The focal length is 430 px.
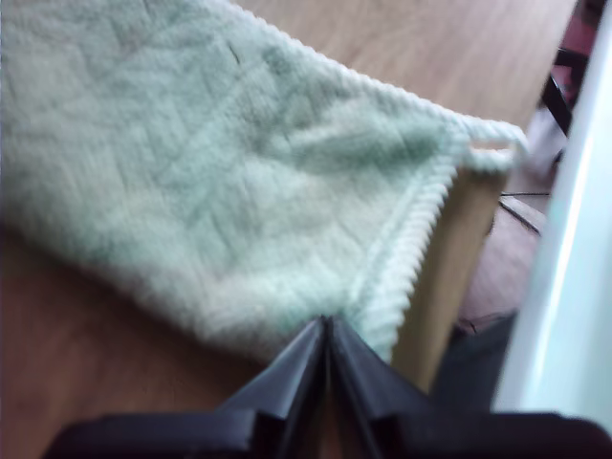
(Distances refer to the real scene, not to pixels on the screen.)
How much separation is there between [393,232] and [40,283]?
0.402ft

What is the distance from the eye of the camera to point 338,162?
0.177m

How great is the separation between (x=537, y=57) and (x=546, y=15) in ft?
0.127

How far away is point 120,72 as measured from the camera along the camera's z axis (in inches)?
6.80

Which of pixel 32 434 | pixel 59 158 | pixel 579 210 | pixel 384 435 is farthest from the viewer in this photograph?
pixel 579 210

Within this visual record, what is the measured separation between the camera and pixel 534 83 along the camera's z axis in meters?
0.230

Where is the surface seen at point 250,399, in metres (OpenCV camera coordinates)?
(-0.012, 0.032, 0.084)

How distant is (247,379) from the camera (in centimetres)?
14.4

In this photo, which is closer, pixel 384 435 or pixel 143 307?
pixel 384 435

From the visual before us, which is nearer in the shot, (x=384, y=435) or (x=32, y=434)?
(x=384, y=435)

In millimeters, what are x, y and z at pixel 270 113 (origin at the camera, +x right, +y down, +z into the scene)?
(-18, -51, 180)

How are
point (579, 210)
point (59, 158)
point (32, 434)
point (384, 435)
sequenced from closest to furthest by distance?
point (384, 435), point (32, 434), point (59, 158), point (579, 210)

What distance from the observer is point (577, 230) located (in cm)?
19.8

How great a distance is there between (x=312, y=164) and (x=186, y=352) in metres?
0.084

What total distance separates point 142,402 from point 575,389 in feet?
0.513

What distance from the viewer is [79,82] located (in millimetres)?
167

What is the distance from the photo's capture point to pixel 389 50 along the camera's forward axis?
0.214m

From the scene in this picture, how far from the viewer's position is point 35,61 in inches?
6.54

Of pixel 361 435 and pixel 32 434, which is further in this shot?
pixel 32 434

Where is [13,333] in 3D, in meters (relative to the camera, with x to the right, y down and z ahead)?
(-0.093, 0.031, 0.135)

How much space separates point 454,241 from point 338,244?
0.055 m

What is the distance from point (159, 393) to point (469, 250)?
13.0 cm

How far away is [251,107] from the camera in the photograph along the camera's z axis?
0.179m
